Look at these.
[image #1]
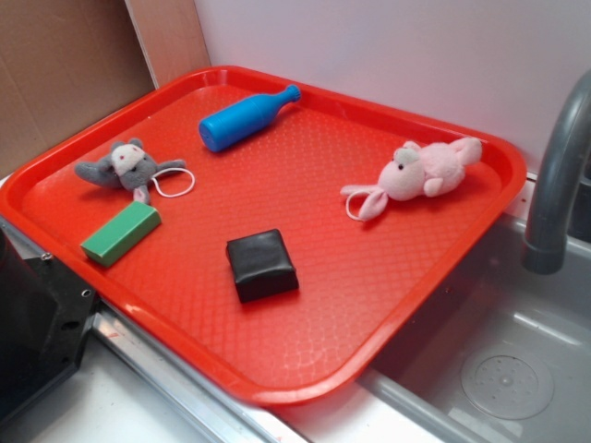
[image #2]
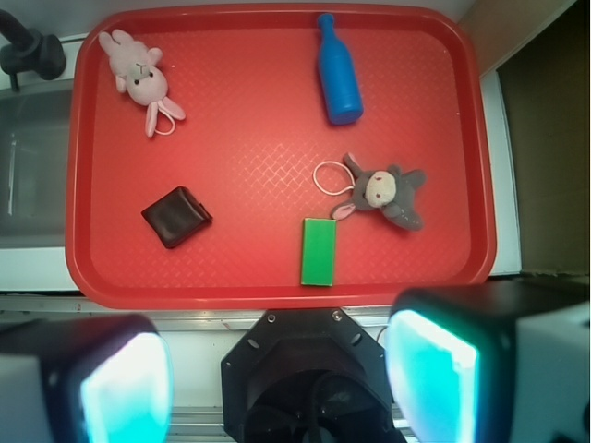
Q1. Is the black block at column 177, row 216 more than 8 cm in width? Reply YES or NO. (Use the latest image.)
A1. NO

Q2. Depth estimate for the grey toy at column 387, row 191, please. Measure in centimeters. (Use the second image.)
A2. 26 cm

